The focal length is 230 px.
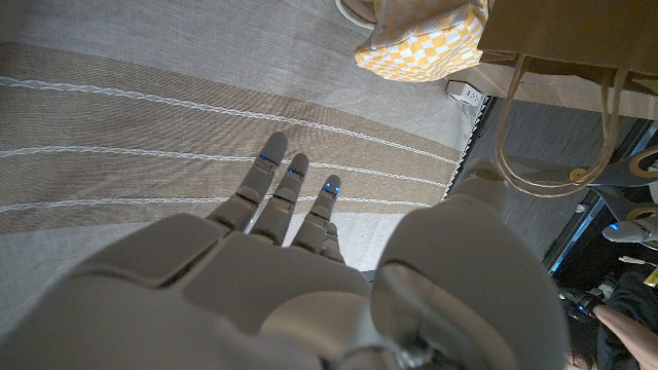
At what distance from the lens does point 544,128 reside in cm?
152.4

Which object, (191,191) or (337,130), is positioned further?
(337,130)

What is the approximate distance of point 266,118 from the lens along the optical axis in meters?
0.59

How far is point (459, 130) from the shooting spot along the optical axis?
1.01 meters

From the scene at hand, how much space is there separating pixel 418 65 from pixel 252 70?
367 millimetres

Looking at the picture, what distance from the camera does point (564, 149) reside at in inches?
57.52

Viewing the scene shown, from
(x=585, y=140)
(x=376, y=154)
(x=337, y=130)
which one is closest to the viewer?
(x=337, y=130)

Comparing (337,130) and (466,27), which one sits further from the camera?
(337,130)

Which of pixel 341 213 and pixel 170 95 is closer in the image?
pixel 170 95

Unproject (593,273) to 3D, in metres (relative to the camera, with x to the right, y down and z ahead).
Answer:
(1.638, 0.470, 1.439)

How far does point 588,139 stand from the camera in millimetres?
1384

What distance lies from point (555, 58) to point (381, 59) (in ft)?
1.09

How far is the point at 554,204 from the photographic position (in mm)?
1570

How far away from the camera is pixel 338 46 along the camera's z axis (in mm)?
612

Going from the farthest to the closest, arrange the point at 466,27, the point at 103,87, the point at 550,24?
the point at 103,87 → the point at 466,27 → the point at 550,24

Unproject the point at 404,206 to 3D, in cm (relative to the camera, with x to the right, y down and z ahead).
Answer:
(31.9, 5.4, 102.4)

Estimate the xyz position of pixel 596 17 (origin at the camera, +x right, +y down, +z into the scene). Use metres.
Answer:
(0.156, -0.096, 0.135)

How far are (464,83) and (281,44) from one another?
706mm

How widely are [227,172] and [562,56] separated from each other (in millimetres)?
617

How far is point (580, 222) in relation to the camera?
1.48 metres

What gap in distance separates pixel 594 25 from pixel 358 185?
2.317 feet

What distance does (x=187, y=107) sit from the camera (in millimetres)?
498

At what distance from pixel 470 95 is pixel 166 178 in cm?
104.9
